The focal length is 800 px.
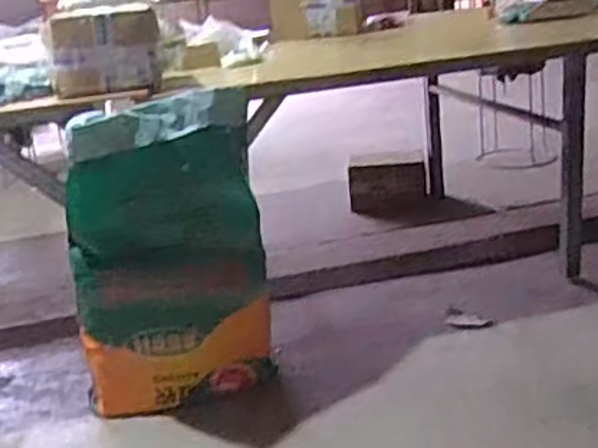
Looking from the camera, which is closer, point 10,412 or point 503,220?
point 10,412

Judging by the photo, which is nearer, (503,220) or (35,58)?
(35,58)

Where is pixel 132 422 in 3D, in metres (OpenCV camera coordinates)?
(-0.358, 0.430, 1.723)

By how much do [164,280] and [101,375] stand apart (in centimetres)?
26.1

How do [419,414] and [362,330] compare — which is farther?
[362,330]

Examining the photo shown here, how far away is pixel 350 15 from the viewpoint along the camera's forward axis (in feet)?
8.23

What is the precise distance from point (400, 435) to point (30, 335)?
1.14 meters

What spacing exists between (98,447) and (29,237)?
132.4 centimetres

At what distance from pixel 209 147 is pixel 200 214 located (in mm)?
147

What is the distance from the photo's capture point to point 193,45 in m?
2.14

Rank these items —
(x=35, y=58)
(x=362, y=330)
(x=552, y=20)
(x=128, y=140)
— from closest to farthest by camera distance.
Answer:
1. (x=128, y=140)
2. (x=35, y=58)
3. (x=362, y=330)
4. (x=552, y=20)

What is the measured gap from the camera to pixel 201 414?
180.8 centimetres

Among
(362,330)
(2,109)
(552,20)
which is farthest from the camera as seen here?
(552,20)

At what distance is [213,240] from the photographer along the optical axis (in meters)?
1.75

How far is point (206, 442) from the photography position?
1651mm

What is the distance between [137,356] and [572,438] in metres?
0.92

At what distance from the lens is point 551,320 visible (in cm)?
202.8

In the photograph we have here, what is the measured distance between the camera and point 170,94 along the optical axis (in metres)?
1.68

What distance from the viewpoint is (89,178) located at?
1.55 metres

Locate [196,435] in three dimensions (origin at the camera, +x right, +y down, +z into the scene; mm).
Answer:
(-215, 442, 1669)

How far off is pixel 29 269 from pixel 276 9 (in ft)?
3.85

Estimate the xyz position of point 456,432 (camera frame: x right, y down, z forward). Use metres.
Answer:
(0.300, 0.399, 1.537)

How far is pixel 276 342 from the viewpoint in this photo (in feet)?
6.72
